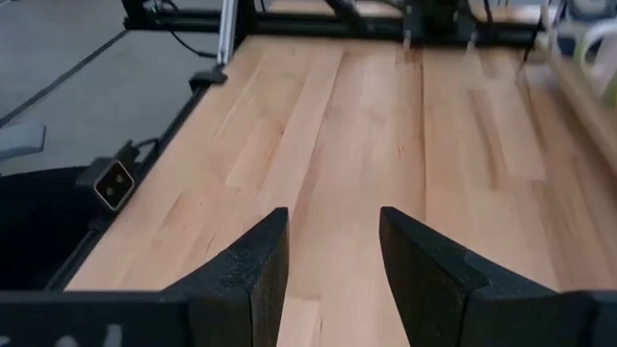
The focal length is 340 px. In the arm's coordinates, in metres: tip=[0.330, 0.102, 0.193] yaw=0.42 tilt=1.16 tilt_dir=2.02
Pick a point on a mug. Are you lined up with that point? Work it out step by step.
Mug: pixel (615, 65)
Where the gripper would land if it went straight down: below the image
Gap right in the image ≈ 0.322 m
Gap up in the image ≈ 0.274 m
Image right, in the arm's axes = (cos(yaw), sin(yaw)) = (cos(0.42), sin(0.42)) = (0.913, 0.408)
Image up, in the arm's axes = (-sin(yaw), cos(yaw)) = (-0.408, 0.913)
Move = gap right · image right + gap up · image up = 0.322 · (0.913, 0.408) + 0.274 · (-0.408, 0.913) = (0.182, 0.382) m
Goal = tip + move = (0.330, 0.102) + (0.182, 0.382) = (0.512, 0.484) m
Length of the move = √(0.182² + 0.382²) = 0.423 m
Lined up (within 0.02 m)? 0.423 ≥ 0.02, so no
